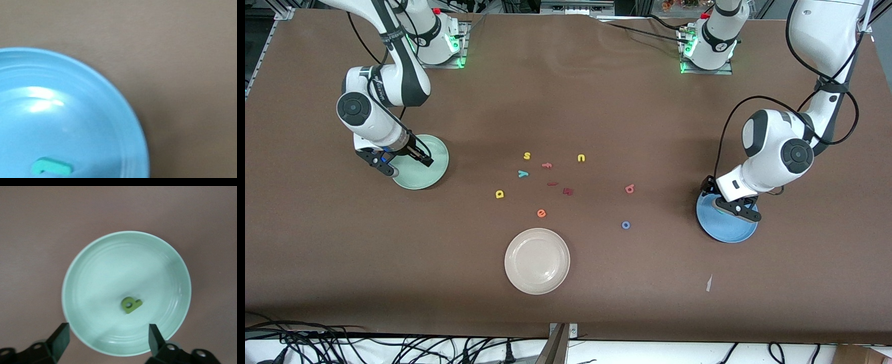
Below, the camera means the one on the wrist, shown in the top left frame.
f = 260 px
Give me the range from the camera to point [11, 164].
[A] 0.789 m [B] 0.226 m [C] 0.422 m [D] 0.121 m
B
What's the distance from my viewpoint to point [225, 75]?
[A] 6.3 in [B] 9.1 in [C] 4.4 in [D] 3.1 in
B
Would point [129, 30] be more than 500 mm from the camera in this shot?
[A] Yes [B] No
B
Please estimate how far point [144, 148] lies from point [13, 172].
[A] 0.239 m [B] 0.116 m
B
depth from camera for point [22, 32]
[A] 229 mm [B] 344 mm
A
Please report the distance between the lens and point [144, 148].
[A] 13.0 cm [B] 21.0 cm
B
